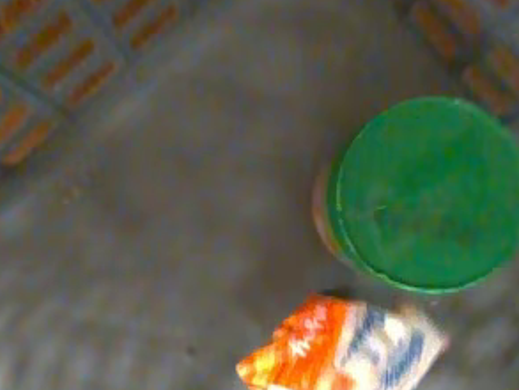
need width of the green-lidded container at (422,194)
0.061 m.
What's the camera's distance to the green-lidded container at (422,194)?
0.187 m.
